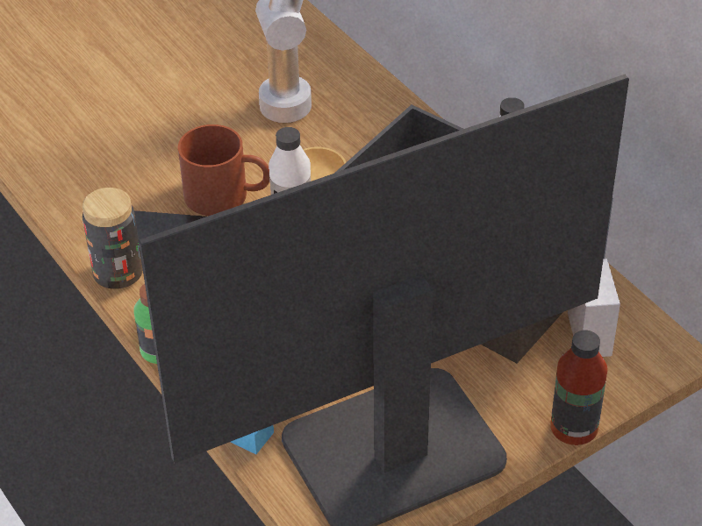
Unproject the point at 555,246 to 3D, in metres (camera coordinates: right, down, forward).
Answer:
(0.217, -0.017, 1.676)

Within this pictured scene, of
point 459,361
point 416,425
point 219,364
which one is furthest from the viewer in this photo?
point 459,361

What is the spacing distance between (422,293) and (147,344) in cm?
42.9

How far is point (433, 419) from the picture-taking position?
71.38 inches

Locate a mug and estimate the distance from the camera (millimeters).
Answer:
[219, 179], 2026 millimeters

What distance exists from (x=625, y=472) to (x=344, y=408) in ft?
2.830

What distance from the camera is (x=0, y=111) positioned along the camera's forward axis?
222.6 centimetres

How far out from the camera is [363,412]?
1.822 m

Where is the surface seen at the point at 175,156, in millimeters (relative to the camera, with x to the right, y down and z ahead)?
(-240, -146, 2154)

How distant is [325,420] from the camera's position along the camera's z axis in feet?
5.952

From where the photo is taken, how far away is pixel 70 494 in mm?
2654

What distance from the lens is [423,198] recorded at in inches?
60.15

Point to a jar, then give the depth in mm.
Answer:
(111, 238), 1909 mm

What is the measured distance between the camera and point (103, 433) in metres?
2.744

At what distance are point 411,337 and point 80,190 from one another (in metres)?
0.670

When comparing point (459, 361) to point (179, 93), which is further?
point (179, 93)

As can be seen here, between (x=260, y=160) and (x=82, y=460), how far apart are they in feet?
2.904

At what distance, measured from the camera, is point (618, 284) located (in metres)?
1.973

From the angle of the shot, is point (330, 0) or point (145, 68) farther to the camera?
point (330, 0)
